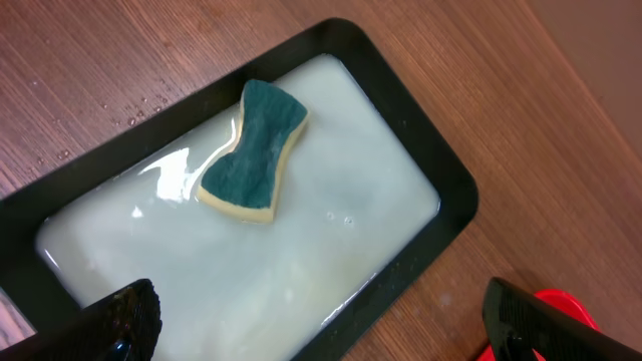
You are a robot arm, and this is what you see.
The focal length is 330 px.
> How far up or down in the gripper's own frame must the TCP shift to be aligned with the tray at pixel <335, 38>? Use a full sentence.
The up/down offset of the tray at pixel <335, 38> from the tool axis, in the gripper frame, is 2.4 inches up.
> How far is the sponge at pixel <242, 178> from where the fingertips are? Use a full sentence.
The sponge at pixel <242, 178> lies roughly 5.2 inches from the fingertips.
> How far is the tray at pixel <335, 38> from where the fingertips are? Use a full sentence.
The tray at pixel <335, 38> lies roughly 9.0 inches from the fingertips.
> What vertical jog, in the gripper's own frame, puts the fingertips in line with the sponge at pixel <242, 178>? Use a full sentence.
The TCP, moving up or down in the gripper's own frame to center on the sponge at pixel <242, 178>, needs to go 0.8 inches down.
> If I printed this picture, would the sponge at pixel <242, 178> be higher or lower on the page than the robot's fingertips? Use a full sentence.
In the picture, the sponge at pixel <242, 178> appears higher than the robot's fingertips.
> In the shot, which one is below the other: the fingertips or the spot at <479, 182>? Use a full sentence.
In the shot, the fingertips are below the spot at <479, 182>.
